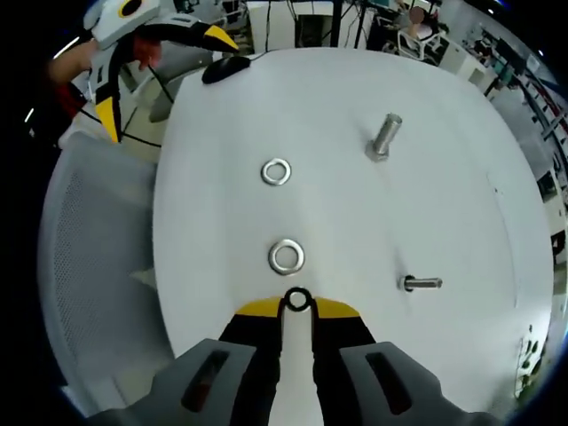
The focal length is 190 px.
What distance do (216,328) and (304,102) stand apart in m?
0.32

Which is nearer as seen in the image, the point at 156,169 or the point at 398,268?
the point at 398,268

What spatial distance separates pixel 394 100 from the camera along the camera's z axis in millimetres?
255

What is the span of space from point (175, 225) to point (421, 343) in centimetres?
31.9

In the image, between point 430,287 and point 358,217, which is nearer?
point 430,287

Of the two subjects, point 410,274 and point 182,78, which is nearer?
point 410,274

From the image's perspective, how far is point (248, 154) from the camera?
0.714 ft

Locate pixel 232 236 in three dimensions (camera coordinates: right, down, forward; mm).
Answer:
(-61, 20, 187)

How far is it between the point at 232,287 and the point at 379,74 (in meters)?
0.46

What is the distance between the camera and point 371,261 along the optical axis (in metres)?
0.17

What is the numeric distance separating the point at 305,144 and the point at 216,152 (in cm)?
11.5

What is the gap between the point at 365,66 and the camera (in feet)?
0.98

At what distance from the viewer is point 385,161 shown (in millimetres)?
210

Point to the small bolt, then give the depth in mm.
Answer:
(420,283), 133 mm

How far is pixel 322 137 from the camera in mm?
223

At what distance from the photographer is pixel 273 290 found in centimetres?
16.9

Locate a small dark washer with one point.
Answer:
(298, 299)

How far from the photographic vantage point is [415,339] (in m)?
0.14

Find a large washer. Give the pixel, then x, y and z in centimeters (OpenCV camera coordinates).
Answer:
(287,256), at (-0.3, 3.8, 17.8)

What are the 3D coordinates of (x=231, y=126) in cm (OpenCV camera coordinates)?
(-8.5, -12.9, 23.6)
